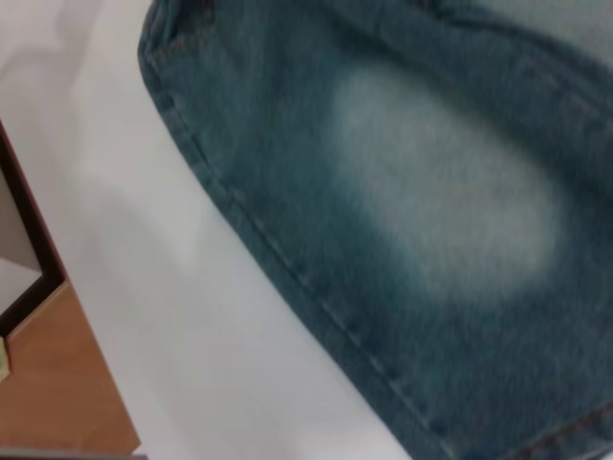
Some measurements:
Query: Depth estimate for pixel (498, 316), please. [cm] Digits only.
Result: 29.4
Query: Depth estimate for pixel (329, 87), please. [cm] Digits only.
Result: 39.7
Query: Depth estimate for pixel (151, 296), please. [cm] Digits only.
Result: 40.1
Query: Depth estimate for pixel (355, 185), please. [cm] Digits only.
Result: 35.9
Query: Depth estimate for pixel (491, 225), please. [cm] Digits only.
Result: 31.2
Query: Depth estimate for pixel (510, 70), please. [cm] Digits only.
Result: 33.9
